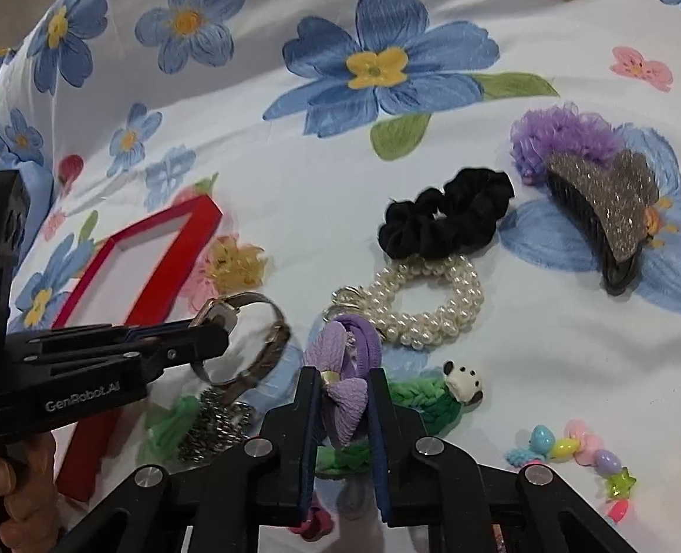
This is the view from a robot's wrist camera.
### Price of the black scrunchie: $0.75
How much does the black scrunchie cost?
$0.75

### Give the depth of pixel x=427, y=181 relative to the camera. (in millimeters) No need to be exact.
244 mm

### I'm checking: pixel x=33, y=293 further than 200 mm from the camera? (Y/N)
Y

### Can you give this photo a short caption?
Gripper holding a purple hair tie among accessories

### Measure how far the black scrunchie near x=445, y=223 and the purple scrunchie near x=560, y=133 are from each other. (in millimeters) No need to be exact.
111 mm

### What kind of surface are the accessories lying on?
A white cloth with a floral print

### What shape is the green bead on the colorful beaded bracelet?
The green bead is shaped like a star.

